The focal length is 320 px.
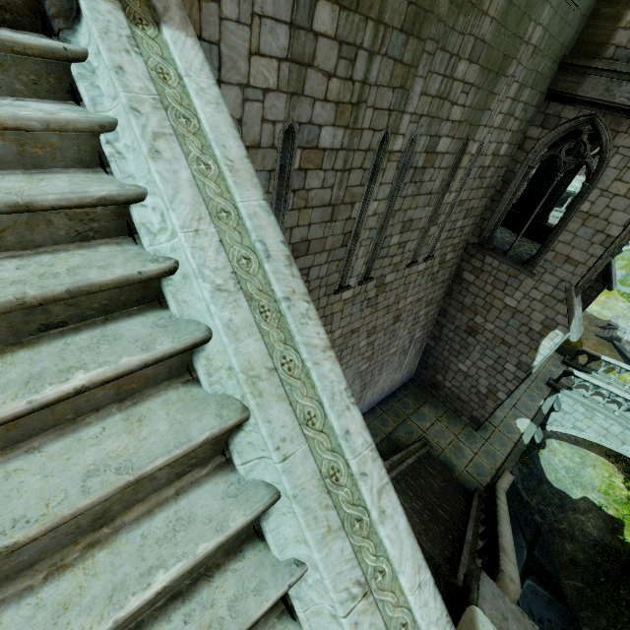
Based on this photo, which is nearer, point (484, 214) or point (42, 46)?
point (42, 46)

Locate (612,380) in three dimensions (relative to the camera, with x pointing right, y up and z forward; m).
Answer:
(17.09, -3.76, 18.08)

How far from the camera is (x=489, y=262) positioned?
11.7 meters

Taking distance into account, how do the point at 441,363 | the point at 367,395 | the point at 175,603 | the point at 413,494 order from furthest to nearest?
the point at 441,363 → the point at 367,395 → the point at 413,494 → the point at 175,603

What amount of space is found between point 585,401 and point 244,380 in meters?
21.3

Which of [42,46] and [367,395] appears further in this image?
[367,395]

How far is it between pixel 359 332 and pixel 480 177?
594 centimetres

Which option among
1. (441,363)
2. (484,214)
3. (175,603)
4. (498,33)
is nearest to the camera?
(175,603)

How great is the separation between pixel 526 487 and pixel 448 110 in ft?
72.6

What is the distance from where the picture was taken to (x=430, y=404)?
15039 mm

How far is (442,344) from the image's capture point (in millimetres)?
14273

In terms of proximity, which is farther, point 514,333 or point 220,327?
point 514,333

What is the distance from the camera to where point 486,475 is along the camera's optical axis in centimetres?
1268

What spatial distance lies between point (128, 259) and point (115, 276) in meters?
0.13

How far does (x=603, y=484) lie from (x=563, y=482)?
260 centimetres

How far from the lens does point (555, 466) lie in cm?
2102

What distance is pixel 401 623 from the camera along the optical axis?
1.52 m

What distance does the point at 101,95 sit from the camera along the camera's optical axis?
5.11 feet

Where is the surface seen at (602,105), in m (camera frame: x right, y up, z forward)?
(7.64, 5.55, 8.36)

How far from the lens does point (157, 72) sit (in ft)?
5.33

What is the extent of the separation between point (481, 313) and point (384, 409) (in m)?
5.78

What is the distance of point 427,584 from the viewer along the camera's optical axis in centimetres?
162

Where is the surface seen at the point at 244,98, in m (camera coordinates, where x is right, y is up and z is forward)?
(-0.86, 2.65, 3.87)
